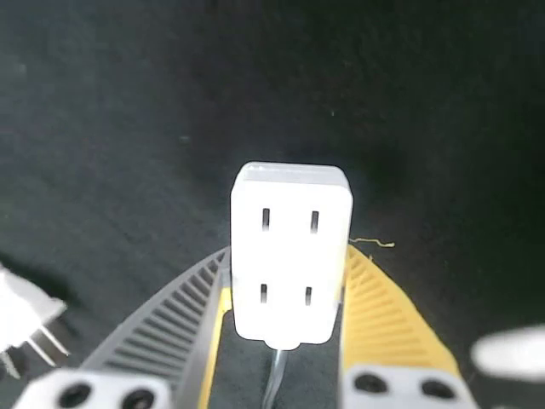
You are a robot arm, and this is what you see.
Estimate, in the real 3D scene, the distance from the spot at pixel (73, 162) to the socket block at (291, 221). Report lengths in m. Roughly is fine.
0.08
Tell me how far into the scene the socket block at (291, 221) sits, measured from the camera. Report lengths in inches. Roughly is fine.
4
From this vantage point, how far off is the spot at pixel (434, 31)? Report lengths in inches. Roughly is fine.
4
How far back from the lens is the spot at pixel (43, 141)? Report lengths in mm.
129
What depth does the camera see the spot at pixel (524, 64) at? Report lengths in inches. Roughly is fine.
4
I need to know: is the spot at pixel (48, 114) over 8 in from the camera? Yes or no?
No
